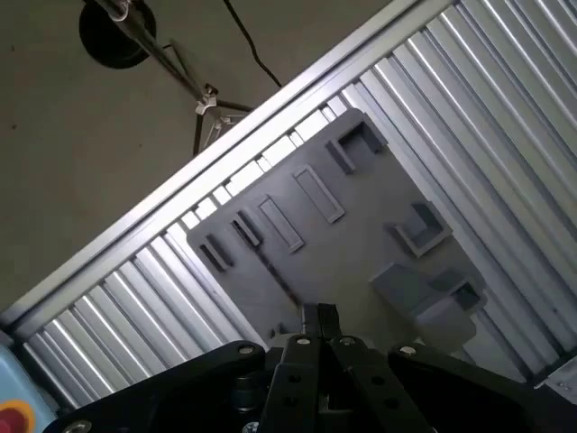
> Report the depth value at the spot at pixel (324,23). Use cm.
approximately 107.9 centimeters
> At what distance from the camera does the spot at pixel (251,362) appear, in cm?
approximately 10.9 centimeters
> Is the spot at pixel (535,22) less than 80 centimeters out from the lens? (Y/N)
Y
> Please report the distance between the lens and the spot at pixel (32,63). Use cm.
approximately 110.3 centimeters
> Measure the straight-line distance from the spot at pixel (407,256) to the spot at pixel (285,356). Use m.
approximately 0.257 meters
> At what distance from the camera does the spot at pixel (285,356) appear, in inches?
approximately 4.3 inches
